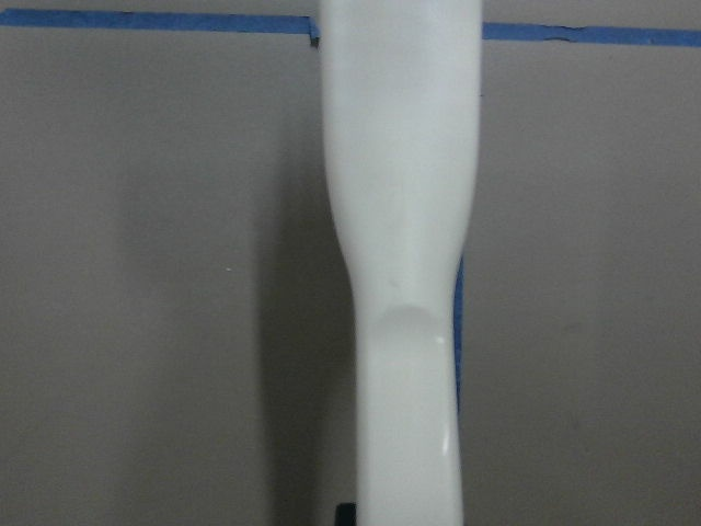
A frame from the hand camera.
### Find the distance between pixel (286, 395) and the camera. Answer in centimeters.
Looks like 29.0 cm.

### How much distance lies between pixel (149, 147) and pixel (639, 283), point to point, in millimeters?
Best guess: 295 mm.

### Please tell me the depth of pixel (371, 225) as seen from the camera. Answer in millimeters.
Pixel (371, 225) sits about 152 mm away.

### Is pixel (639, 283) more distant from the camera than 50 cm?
no

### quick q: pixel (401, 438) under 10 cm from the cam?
no

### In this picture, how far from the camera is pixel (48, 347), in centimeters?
28.4 cm from the camera.

